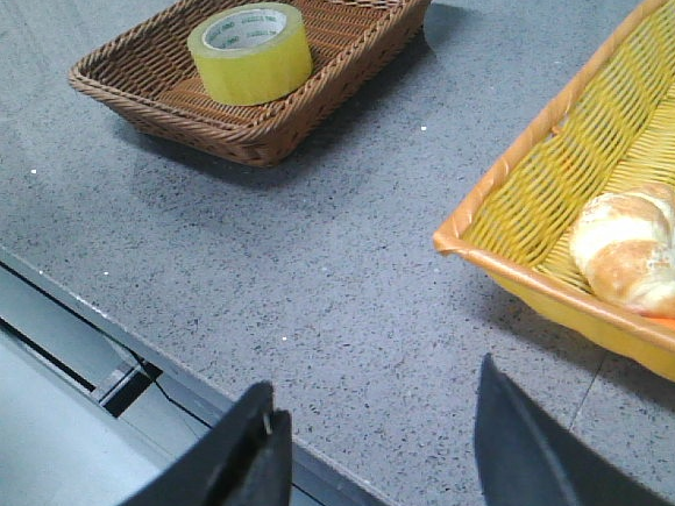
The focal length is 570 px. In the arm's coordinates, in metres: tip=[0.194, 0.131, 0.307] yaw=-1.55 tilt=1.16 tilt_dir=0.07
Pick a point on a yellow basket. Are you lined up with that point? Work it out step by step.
Yellow basket: at (652, 111)
Going straight down, the gripper lands: below the image
Gap right in the image ≈ 0.206 m
Gap up in the image ≈ 0.357 m
Image right, in the arm's axes = (cos(yaw), sin(yaw)) = (cos(-1.55), sin(-1.55)) = (0.021, -1.000)
Image up, in the arm's axes = (-sin(yaw), cos(yaw)) = (1.000, 0.021)
Move = gap right × image right + gap up × image up = 0.206 × (0.021, -1.000) + 0.357 × (1.000, 0.021) = (0.361, -0.199) m
New position = tip + move = (0.194, 0.131) + (0.361, -0.199) = (0.555, -0.068) m
Distance to move = √(0.361² + (-0.199)²) = 0.412 m
Lined up (within 0.02 m)? 0.412 ≥ 0.02, so no
